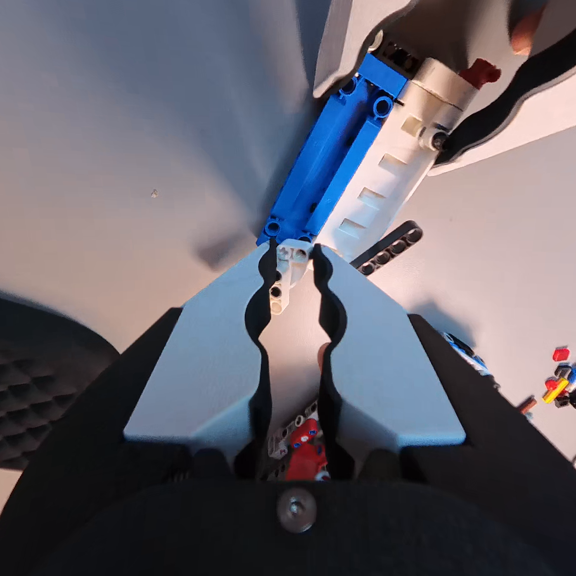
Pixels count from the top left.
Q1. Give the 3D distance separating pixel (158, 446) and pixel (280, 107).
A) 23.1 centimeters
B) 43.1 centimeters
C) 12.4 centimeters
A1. C

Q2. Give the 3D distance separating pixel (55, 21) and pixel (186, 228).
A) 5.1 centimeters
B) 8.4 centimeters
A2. B

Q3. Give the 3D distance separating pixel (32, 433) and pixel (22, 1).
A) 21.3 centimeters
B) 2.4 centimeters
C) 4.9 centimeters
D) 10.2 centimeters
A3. A

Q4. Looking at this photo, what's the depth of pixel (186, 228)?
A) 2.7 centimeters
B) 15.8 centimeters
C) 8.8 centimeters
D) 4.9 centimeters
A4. B

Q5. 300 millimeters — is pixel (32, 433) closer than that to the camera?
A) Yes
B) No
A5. A

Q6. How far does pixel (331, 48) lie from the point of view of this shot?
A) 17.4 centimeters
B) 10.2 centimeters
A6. B

